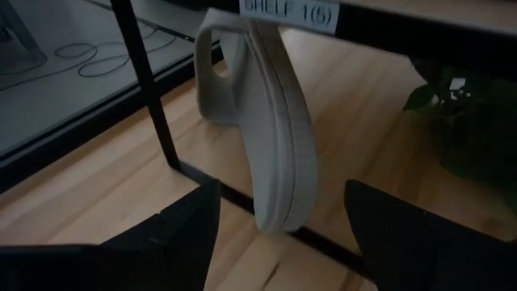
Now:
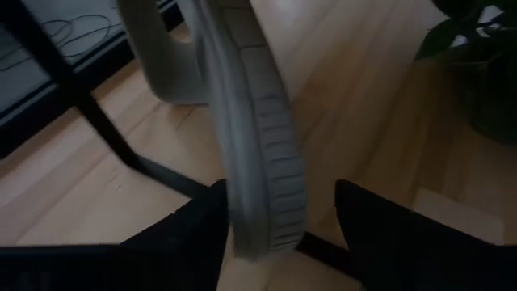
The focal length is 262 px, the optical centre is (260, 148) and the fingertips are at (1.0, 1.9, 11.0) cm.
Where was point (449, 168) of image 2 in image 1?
[421, 191]
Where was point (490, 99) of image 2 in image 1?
[455, 144]
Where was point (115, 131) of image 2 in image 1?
[169, 135]
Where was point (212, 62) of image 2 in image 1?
[259, 92]
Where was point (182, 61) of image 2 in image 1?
[221, 90]
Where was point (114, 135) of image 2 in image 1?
[168, 138]
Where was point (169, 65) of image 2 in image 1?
[215, 92]
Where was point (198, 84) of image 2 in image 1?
[231, 109]
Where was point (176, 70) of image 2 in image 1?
[216, 97]
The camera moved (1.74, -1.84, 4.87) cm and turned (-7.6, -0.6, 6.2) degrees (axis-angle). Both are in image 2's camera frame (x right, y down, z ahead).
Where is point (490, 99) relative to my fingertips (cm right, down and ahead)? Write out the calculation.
Match in image 1: (455, 144)
Lens distortion: small
Corrected for the turn = (455, 144) rotated by (7.6, 0.6, -6.2) degrees = (459, 87)
Shift in x = 459 - 490 = -31 px
Pixels from centre = 459 - 260 = 199 px
Depth = (focal length · move right - pixels from centre · move ahead) / shift = (262 · 1.74 - 199 · 4.87) / (-31) = (455.88 - 969.13) / (-31) = -513.25 / (-31) = 16.6 cm
Right of the camera ≈ 14.8 cm
Down from the camera ≈ -3.1 cm
From the fingertips = (right, down, depth) - fingertips = (14.8, -3.1, 16.6) - (1.0, 1.9, 11.0) = (13.8, -5.0, 5.6) cm
Between the fingers? no
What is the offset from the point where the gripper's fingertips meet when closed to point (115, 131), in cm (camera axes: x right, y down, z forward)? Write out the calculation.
Match in image 1: (169, 135)
Lens distortion: small
Corrected for the turn = (169, 135) rotated by (7.6, 0.6, -6.2) degrees = (168, 110)
Shift in x = 168 - 115 = 53 px
Pixels from centre = 168 - 260 = -92 px
Depth = (focal length · move right - pixels from centre · move ahead) / shift = (262 · 1.74 - (-92) · 4.87) / 53 = (455.88 - (-448.04)) / 53 = 903.92 / 53 = 17.1 cm
Right of the camera = (x - centre x) · depth / focal length = (115 - 260) · 17.1 / 262 = -9.5 cm
Down from the camera = (y - centre y) · depth / focal length = (131 - 148) · 17.1 / 262 = -1.1 cm
From the fingertips = (right, down, depth) - fingertips = (-9.5, -1.1, 17.1) - (1.0, 1.9, 11.0) = (-10.5, -3.0, 6.1) cm
Between the fingers? no
